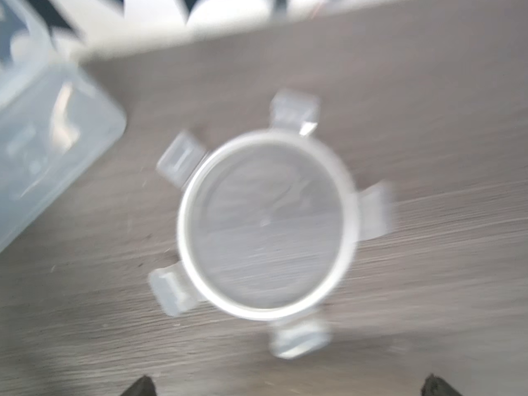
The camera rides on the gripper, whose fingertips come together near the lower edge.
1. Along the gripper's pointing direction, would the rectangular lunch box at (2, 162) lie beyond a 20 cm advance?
Nope.
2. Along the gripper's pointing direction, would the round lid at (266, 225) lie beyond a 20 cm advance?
Nope.
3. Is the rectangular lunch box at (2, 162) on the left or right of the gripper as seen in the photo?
left
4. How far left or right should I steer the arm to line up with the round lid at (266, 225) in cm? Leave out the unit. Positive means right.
-3.4
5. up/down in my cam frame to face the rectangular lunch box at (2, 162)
up
